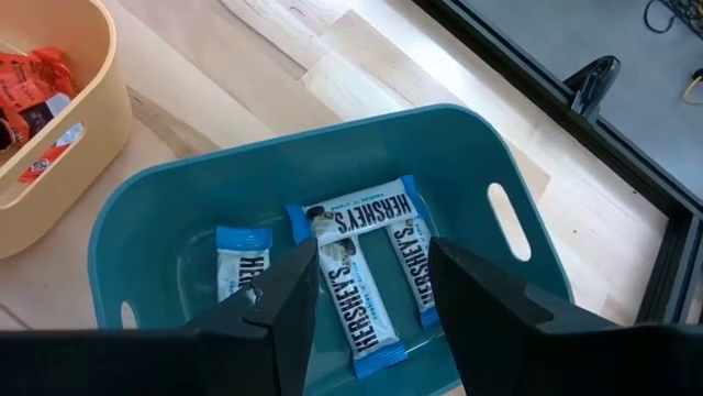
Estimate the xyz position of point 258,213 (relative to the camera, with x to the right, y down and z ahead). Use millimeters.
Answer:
(-56, 11, 222)

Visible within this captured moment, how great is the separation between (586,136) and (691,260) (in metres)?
0.13

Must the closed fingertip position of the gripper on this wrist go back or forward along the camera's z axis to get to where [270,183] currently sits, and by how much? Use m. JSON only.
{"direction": "forward", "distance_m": 0.086}

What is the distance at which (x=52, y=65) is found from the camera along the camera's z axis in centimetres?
20.8

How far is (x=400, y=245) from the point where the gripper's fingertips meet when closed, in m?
0.13

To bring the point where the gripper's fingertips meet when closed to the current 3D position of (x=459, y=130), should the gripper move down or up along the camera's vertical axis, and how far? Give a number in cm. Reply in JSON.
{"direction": "up", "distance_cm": 5.6}

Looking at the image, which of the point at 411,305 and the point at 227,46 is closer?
the point at 411,305

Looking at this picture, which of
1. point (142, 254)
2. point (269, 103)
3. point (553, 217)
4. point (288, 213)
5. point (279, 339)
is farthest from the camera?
point (553, 217)

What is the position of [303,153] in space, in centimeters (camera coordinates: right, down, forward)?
(-2.3, -2.1, 18.0)

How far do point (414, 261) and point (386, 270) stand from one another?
20 millimetres

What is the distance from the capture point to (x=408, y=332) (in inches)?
9.08

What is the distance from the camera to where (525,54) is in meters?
0.31

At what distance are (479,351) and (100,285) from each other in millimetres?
132

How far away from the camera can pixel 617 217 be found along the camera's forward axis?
0.31 meters

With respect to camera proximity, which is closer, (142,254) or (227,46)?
(142,254)

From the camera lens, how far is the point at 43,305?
7.51 inches

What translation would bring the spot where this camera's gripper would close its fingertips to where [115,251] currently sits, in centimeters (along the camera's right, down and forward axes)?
(-10.6, 0.4, 3.6)

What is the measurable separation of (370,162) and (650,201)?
282 millimetres

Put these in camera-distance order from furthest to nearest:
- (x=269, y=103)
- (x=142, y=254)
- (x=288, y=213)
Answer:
(x=269, y=103), (x=288, y=213), (x=142, y=254)

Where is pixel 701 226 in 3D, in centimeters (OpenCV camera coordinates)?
(31.0, 2.6, 31.2)

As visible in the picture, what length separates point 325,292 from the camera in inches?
8.86

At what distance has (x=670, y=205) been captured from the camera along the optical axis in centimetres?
31.5

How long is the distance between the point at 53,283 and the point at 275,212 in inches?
4.96

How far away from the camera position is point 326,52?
0.28m

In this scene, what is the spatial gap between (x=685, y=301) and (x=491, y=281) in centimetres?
31.7

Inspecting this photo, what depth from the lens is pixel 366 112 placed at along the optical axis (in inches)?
10.84
